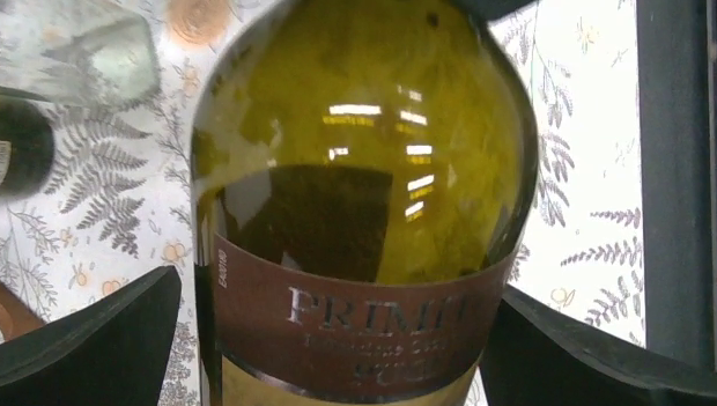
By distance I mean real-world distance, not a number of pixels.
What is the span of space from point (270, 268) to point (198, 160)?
0.03m

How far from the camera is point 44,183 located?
1.129 feet

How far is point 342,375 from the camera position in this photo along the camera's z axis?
8.8cm

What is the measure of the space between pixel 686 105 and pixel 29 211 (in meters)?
0.41

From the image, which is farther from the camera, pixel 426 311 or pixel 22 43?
pixel 22 43

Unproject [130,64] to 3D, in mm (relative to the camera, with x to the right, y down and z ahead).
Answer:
(-147, -89, 312)

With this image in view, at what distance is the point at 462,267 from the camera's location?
0.08 m

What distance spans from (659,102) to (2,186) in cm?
38.2

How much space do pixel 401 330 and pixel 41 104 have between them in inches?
14.14

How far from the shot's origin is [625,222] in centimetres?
24.6

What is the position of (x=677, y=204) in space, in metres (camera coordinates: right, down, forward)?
(0.150, 0.001, 0.241)

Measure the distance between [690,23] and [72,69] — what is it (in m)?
0.32

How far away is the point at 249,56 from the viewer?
0.286 feet

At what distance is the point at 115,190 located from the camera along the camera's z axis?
1.073 ft

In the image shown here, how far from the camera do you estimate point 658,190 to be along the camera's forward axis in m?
0.24

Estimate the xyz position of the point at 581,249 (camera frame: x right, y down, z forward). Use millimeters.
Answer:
(110, 23, 252)

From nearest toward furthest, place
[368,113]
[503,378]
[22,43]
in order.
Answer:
[368,113]
[503,378]
[22,43]

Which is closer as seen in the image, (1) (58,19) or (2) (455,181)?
(2) (455,181)

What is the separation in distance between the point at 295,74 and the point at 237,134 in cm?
1.5

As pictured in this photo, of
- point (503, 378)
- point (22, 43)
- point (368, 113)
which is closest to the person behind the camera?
point (368, 113)

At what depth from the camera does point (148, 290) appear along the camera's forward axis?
118 millimetres

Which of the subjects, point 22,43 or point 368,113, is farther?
point 22,43

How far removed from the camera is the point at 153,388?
4.77 inches
